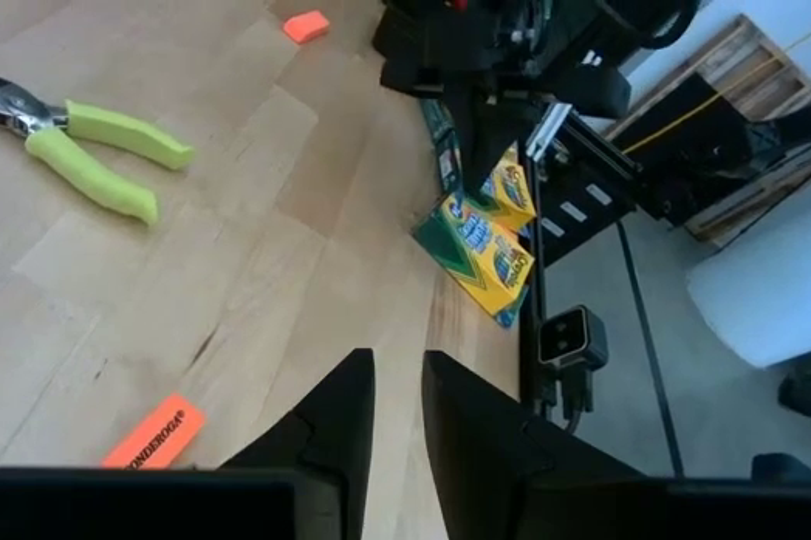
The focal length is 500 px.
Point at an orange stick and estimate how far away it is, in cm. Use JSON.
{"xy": [152, 434], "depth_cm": 22.2}
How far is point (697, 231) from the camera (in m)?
3.592
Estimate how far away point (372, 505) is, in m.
0.274
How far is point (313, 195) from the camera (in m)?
0.377
